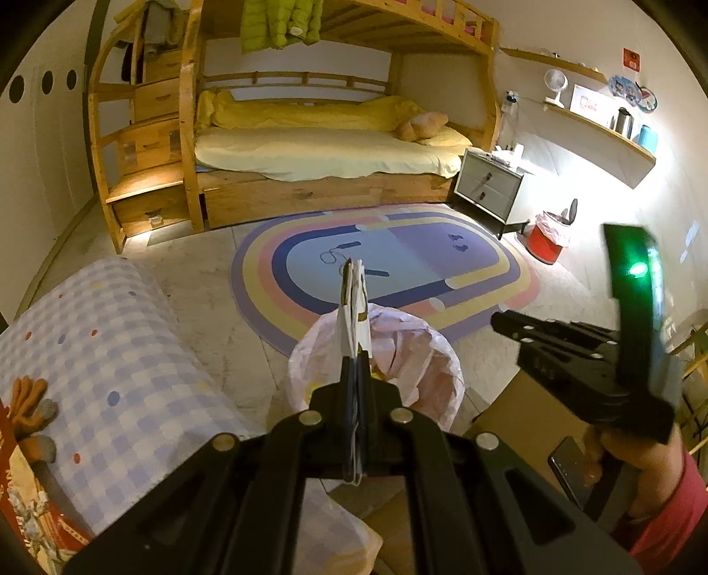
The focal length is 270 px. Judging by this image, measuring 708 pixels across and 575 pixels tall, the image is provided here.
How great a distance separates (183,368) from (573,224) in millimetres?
1821

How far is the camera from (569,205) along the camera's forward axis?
3.921 feet

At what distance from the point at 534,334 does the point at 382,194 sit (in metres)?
1.42

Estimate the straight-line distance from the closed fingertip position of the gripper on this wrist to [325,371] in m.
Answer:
0.39

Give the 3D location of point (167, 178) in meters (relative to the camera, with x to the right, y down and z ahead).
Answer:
(-0.861, -0.563, 0.956)

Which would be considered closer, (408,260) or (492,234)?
(408,260)

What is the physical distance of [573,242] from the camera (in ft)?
4.08

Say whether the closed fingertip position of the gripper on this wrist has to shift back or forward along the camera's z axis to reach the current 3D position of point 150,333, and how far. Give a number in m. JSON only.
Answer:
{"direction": "forward", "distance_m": 0.092}

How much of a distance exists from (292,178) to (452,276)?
0.83 metres

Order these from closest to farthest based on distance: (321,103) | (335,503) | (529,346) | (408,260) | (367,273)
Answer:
(529,346), (335,503), (367,273), (408,260), (321,103)

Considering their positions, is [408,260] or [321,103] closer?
[408,260]

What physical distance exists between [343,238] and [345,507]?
101.6cm

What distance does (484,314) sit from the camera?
0.92m

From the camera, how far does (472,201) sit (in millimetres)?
1494

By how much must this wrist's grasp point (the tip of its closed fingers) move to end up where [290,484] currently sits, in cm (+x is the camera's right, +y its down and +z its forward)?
(-1.4, 0.8, -7.9)

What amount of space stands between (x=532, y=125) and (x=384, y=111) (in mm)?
1383

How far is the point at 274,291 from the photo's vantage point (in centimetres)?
88.5

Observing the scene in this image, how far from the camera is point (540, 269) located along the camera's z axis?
124.8 cm

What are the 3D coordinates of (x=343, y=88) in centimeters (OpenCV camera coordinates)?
(-8.4, -204.8, 206.0)

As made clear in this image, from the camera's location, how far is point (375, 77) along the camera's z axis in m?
2.08

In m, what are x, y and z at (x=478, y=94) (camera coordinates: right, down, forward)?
(0.950, -1.541, 1.455)

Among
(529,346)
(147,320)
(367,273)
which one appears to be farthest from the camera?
(367,273)

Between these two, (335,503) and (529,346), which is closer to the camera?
(529,346)

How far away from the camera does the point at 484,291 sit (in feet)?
3.37

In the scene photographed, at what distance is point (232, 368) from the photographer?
65.0 cm

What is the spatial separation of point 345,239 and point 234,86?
6.275 ft

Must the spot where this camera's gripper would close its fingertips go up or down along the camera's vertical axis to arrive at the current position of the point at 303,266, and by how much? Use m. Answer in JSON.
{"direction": "up", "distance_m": 0.156}
